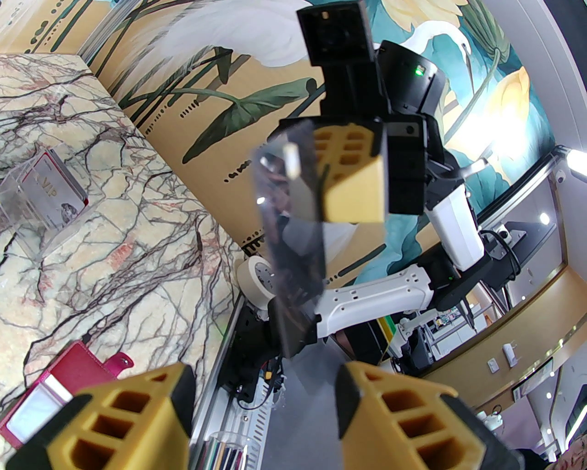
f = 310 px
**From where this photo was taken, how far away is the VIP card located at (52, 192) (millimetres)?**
Depth: 294 millimetres.

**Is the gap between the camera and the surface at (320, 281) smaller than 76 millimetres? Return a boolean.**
False

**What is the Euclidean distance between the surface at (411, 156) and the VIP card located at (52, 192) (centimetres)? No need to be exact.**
About 37 centimetres apart.

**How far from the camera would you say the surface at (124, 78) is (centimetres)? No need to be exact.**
About 65 centimetres from the camera.

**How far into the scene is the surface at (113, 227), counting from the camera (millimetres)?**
421 millimetres from the camera.

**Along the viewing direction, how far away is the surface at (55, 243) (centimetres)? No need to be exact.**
Somewhere near 31 centimetres.

